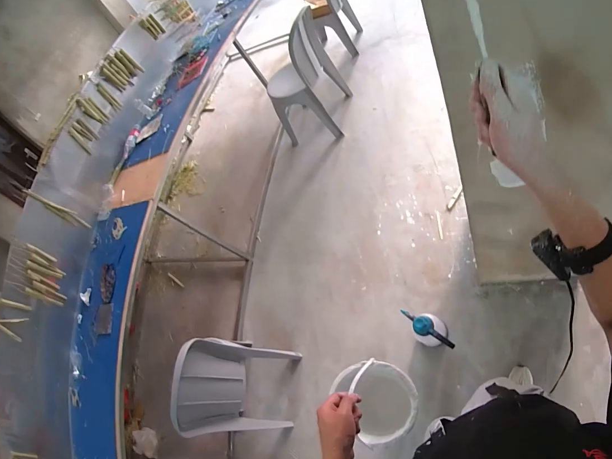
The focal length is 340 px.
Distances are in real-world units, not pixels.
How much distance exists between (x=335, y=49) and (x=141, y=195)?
2051mm

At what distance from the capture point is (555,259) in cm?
33.8

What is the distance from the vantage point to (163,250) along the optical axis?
2.650m

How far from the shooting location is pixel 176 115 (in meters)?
1.723

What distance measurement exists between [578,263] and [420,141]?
180.9 cm

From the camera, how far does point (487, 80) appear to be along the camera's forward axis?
0.277 meters

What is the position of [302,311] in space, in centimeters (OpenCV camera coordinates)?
(-3.0, 44.0, 183.3)

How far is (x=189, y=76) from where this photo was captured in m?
1.905

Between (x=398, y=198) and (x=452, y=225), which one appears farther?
(x=398, y=198)

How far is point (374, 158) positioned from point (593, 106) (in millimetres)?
1626

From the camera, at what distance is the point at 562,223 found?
0.953 ft

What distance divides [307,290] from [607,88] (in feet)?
5.501

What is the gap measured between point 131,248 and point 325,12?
2144mm

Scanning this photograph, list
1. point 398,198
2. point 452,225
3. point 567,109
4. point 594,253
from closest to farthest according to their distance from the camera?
point 594,253 → point 567,109 → point 452,225 → point 398,198

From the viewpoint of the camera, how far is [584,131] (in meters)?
0.451

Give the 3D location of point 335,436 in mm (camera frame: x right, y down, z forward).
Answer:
(22, 305, 443)

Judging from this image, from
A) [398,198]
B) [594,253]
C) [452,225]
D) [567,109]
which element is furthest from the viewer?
[398,198]

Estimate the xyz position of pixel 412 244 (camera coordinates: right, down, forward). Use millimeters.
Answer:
(537, 74, 1678)

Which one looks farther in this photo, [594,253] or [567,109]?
[567,109]

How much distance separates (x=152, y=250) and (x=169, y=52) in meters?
1.557

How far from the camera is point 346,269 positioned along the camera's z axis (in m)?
1.834

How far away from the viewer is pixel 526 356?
47.32 inches
